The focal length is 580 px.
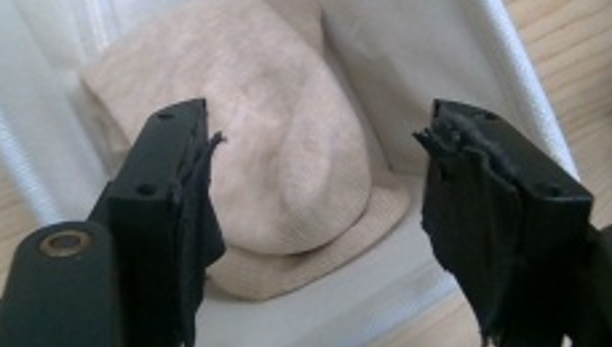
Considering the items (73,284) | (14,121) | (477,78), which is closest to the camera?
(73,284)

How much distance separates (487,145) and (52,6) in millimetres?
161

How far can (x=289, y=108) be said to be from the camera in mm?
175

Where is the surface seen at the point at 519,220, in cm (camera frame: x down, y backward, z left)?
(0.6, -7.8, -2.8)

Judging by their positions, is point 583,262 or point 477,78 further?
point 477,78

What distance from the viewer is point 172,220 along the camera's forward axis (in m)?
0.077

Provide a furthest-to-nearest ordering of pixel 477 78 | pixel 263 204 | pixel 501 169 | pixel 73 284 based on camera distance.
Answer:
pixel 263 204 > pixel 477 78 > pixel 501 169 > pixel 73 284

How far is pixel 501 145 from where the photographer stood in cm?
9.0

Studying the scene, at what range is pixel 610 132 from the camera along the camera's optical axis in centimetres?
26.5

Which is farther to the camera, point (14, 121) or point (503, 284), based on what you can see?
point (14, 121)

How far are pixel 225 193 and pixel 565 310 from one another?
0.112m

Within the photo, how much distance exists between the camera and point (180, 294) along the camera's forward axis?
8.0cm

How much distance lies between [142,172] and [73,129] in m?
0.117

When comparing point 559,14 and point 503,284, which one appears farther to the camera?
point 559,14

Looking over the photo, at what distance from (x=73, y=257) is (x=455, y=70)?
111mm

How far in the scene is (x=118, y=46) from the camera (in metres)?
0.192

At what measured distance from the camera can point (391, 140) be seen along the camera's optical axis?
20.4cm

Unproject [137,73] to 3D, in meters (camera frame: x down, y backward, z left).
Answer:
(-0.033, -0.188, 0.056)

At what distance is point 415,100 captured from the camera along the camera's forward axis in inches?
6.91

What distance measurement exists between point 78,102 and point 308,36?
0.082 meters

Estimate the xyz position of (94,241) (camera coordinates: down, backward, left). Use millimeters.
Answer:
(8, -71, 26)

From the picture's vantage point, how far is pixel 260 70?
180mm
